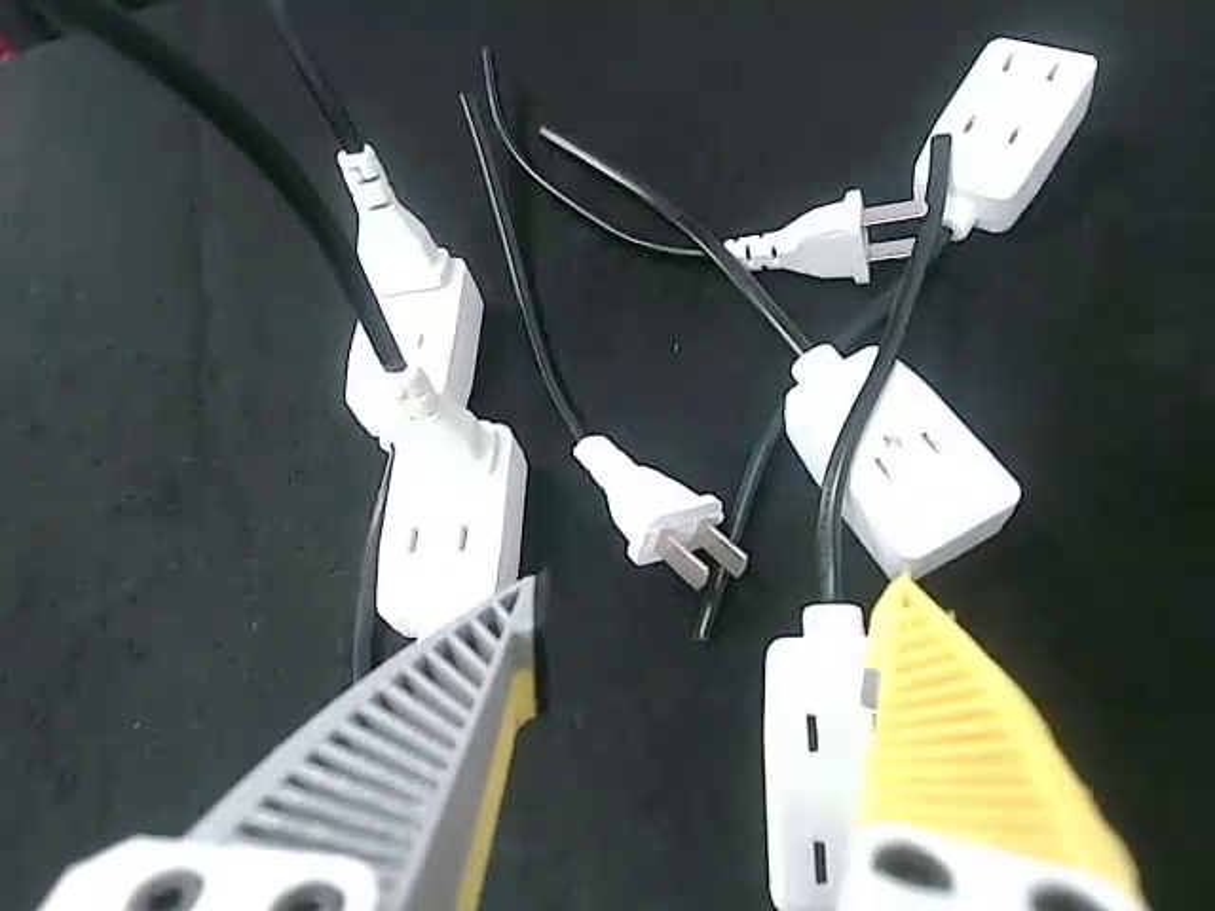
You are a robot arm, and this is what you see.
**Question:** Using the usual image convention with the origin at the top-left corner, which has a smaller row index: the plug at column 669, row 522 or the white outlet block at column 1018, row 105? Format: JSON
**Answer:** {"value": "the white outlet block"}

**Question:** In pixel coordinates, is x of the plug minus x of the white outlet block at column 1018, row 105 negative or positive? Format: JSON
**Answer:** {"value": "negative"}

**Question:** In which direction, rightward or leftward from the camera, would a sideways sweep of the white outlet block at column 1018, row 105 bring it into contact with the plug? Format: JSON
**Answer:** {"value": "leftward"}

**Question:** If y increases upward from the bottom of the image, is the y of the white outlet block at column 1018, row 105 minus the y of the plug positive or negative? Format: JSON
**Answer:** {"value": "positive"}

